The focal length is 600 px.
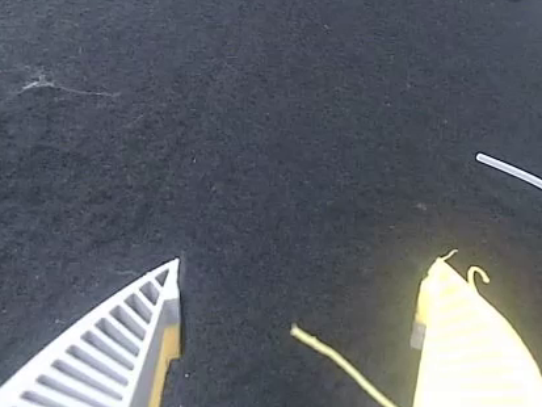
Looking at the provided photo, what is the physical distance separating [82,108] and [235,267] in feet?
0.346

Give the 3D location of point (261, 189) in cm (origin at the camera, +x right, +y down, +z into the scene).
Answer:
(-0.4, -0.6, 24.8)

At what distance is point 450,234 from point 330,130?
0.072 metres

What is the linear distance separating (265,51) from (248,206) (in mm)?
105

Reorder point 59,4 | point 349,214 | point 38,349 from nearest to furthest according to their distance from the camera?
point 38,349, point 349,214, point 59,4

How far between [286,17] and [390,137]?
10.1cm

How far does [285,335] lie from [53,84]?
0.158 m

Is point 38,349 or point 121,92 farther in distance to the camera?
point 121,92

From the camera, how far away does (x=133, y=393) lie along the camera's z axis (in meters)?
0.096

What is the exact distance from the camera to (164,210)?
23.4 centimetres

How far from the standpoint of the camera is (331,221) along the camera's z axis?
243mm

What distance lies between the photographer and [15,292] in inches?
7.98

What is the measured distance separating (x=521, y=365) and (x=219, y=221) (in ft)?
0.489

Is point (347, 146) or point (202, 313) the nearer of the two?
point (202, 313)

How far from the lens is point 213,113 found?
27.3 cm

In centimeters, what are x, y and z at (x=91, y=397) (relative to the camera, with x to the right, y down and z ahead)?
(-2.9, 3.1, 9.5)

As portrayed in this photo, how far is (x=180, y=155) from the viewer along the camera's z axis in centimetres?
25.3

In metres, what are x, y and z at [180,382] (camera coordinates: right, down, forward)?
(-0.029, 0.058, 0.192)

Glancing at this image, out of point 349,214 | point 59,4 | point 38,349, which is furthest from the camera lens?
point 59,4

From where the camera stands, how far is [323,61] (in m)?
0.310

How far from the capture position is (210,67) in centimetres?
29.4

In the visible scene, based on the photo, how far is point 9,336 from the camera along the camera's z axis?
19.3 centimetres

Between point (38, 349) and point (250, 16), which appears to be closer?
point (38, 349)
